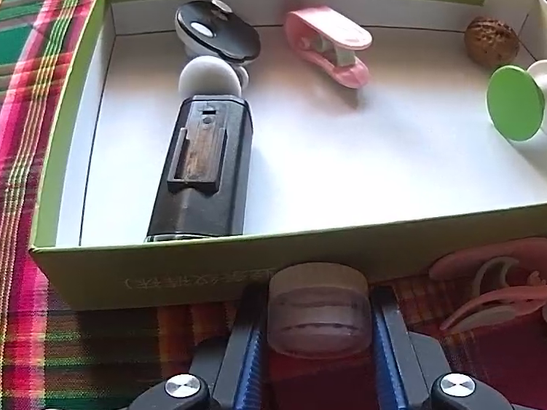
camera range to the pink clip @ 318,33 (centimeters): 18
